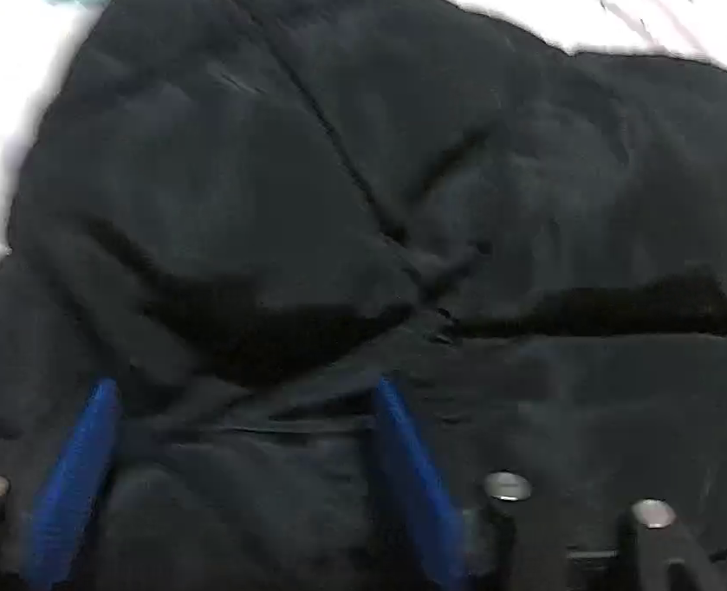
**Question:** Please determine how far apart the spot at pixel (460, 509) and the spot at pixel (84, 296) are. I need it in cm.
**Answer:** 9.2 centimeters

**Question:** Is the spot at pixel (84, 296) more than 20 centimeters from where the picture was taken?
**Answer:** Nope

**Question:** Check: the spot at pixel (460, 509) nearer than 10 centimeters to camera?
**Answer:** Yep

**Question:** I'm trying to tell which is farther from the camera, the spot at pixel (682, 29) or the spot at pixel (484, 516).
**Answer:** The spot at pixel (682, 29)

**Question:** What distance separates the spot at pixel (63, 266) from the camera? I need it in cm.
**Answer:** 11.1 centimeters

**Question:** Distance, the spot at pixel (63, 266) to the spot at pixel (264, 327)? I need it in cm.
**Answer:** 5.0 centimeters

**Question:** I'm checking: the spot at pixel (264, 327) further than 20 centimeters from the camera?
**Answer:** Nope

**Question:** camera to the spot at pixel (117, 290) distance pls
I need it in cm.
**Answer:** 11.3 centimeters

